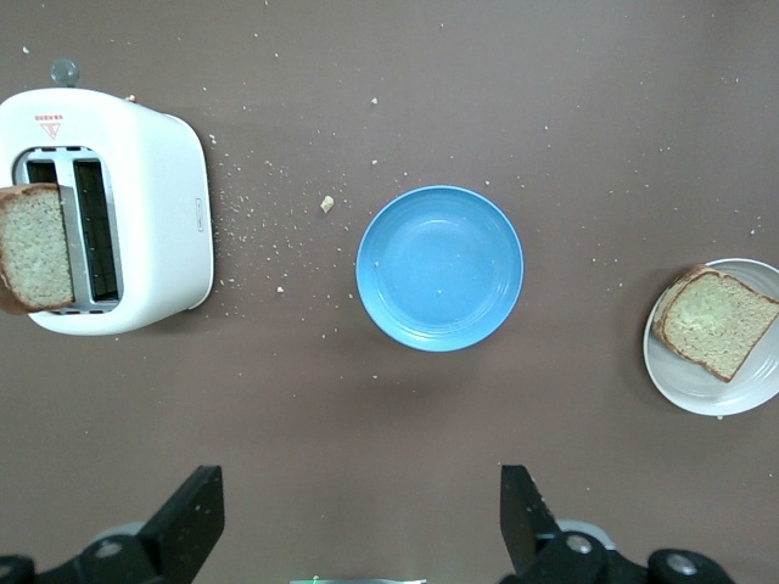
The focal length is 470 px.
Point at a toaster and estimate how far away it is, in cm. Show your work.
Pixel: (125, 163)
Edges: (95, 91), (118, 332)
Size in pixels = √((118 - 95)² + (332 - 91)²) = 242 px
Actual size ≈ 21.5 cm
Depth = focal length · actual size / size in pixels = 470 · 21.5 / 242 = 41.8 cm
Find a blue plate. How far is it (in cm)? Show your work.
Pixel: (440, 256)
Edges: (357, 268), (522, 268)
Size in pixels = 522 - 357 = 165 px
Actual size ≈ 19.7 cm
Depth = focal length · actual size / size in pixels = 470 · 19.7 / 165 = 56.1 cm
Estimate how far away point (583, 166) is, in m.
0.56
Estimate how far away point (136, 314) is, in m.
0.44
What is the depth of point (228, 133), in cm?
55.9
